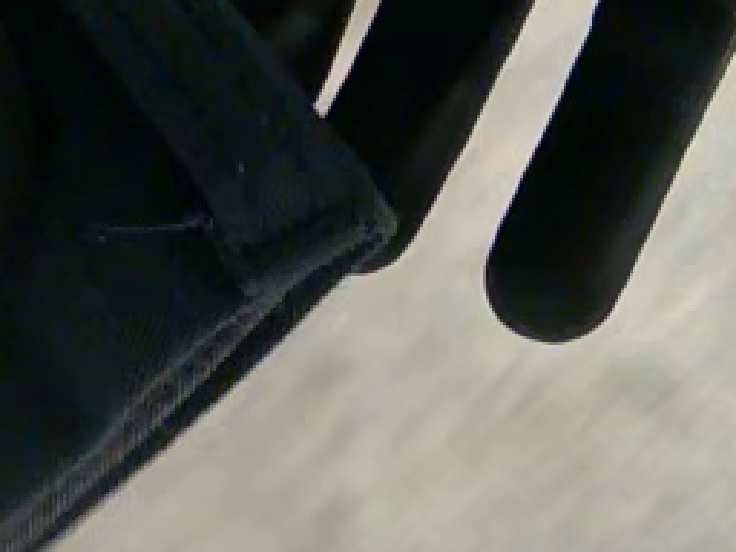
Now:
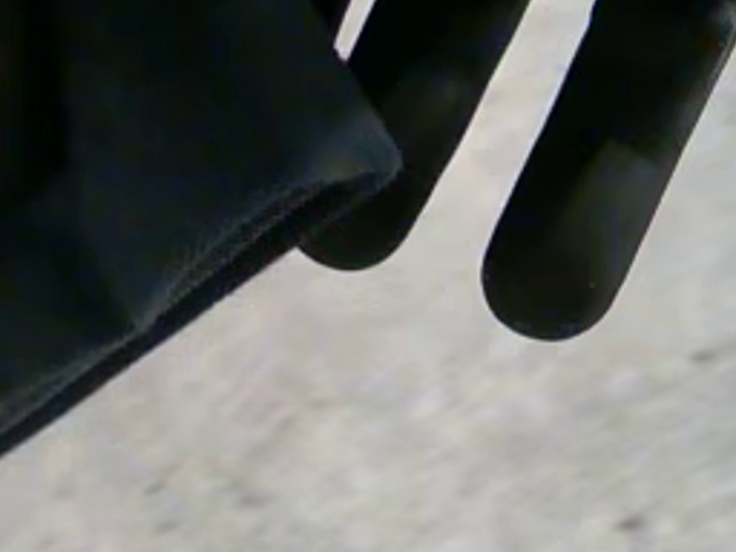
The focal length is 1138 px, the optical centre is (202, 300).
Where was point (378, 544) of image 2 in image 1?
out of view
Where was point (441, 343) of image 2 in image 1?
out of view
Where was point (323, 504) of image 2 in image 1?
out of view
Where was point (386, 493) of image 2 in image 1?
out of view
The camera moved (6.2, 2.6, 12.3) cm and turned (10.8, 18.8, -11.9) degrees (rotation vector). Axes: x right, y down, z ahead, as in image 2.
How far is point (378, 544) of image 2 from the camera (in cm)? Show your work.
Same point in image 1: out of view, so can't triangulate
Estimated depth ≈ 60.4 cm
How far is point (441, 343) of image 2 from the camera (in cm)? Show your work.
Same point in image 1: out of view, so can't triangulate
Estimated depth ≈ 66.0 cm
